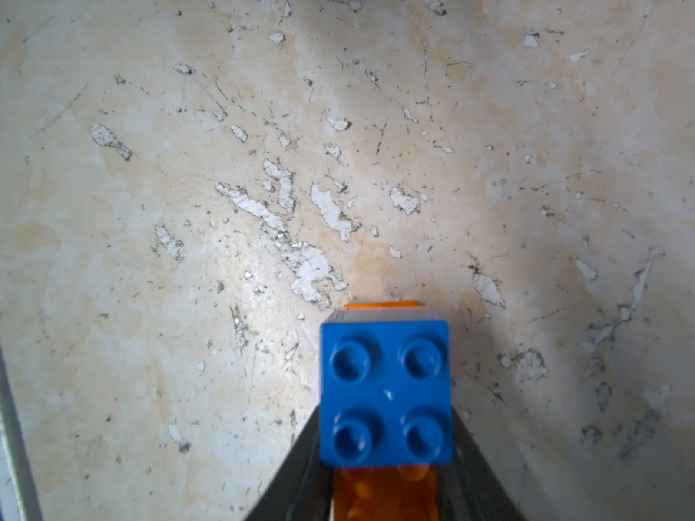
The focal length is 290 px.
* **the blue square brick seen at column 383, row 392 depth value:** 6.7cm
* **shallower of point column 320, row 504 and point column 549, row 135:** point column 320, row 504
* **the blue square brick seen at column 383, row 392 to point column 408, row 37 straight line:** 15.7cm
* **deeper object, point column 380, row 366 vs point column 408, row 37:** point column 408, row 37
